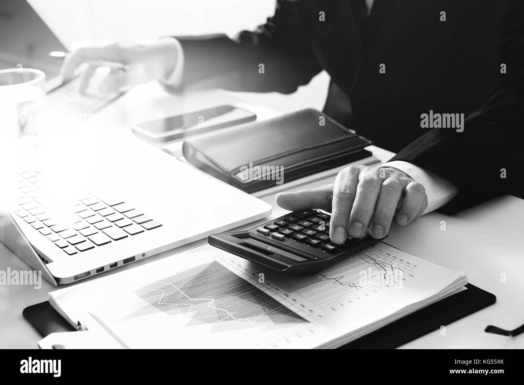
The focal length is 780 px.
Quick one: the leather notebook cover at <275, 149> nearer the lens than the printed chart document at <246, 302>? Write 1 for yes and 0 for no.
0
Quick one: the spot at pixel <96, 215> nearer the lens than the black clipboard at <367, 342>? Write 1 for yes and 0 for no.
0
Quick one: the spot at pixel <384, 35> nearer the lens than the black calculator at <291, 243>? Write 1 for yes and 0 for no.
0
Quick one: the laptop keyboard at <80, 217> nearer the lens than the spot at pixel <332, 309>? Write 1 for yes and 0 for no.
0
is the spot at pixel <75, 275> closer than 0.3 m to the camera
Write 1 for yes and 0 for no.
0
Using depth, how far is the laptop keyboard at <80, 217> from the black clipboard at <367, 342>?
My estimate is 273 mm.
